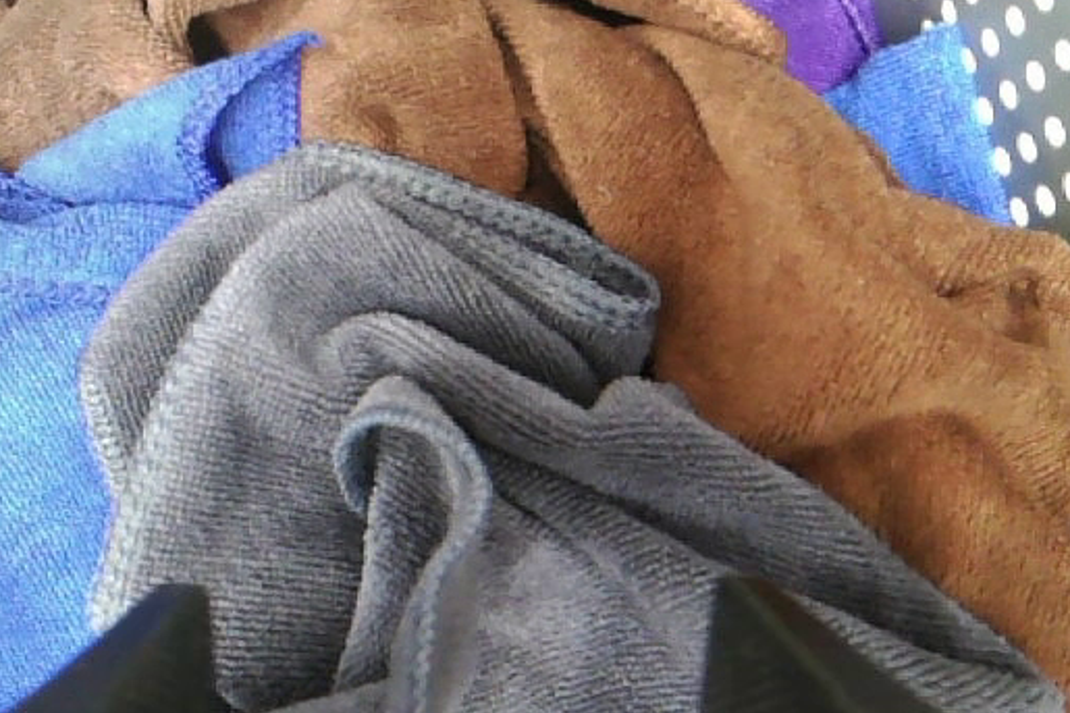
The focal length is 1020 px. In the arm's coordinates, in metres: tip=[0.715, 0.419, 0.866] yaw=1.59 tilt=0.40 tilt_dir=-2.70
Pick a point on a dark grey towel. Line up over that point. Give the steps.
Dark grey towel: pixel (466, 553)
Going straight down, the gripper lands at: (454, 654)
Error right in the image ≈ 0.001 m
Error up in the image ≈ 0.011 m
Image right, in the arm's axes = (cos(yaw), sin(yaw)) = (cos(1.59), sin(1.59)) = (-0.019, 1.000)
Image up, in the arm's axes = (-sin(yaw), cos(yaw)) = (-1.000, -0.019)
Move = error right × image right + error up × image up = 0.001 × (-0.019, 1.000) + 0.011 × (-1.000, -0.019) = (-0.011, 0.001) m
New position = tip + move = (0.715, 0.419) + (-0.011, 0.001) = (0.704, 0.420) m
Distance to move = √((-0.011)² + 0.001²) = 0.011 m
Lined up before moving (within 0.02 m)? 0.011 < 0.02, so yes
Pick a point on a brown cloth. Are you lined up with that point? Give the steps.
Brown cloth: pixel (904, 348)
Going straight down, the gripper lands at: (454, 654)
Error right in the image ≈ 0.061 m
Error up in the image ≈ 0.038 m
Image right, in the arm's axes = (cos(yaw), sin(yaw)) = (cos(1.59), sin(1.59)) = (-0.019, 1.000)
Image up, in the arm's axes = (-sin(yaw), cos(yaw)) = (-1.000, -0.019)
Move = error right × image right + error up × image up = 0.061 × (-0.019, 1.000) + 0.038 × (-1.000, -0.019) = (-0.039, 0.060) m
New position = tip + move = (0.715, 0.419) + (-0.039, 0.060) = (0.676, 0.479) m
Distance to move = √((-0.039)² + 0.060²) = 0.072 m
Lined up (within 0.02 m)? 0.072 ≥ 0.02, so no
